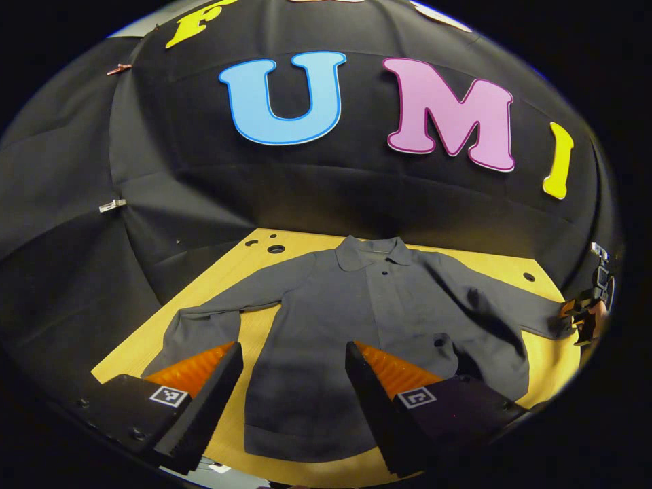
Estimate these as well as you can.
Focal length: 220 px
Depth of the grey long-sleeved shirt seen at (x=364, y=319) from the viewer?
Approx. 37.2cm.
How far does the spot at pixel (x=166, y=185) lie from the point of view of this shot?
Approx. 58.8cm.
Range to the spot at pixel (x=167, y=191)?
Approx. 59.4cm.
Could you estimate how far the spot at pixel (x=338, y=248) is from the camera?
Approx. 61.4cm.
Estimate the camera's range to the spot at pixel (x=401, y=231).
Approx. 61.6cm.
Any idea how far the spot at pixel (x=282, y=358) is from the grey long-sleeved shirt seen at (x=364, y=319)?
Approx. 16.6cm.
